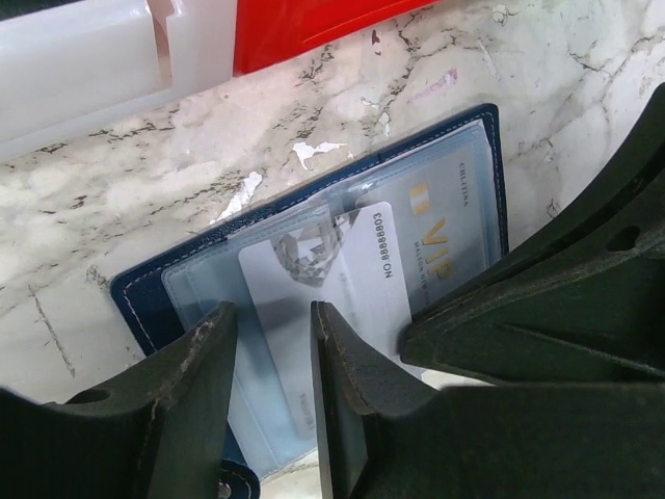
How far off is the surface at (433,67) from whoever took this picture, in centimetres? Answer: 17.3 cm
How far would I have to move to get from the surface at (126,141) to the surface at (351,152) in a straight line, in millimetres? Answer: 77 mm
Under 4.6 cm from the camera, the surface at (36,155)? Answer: Nope
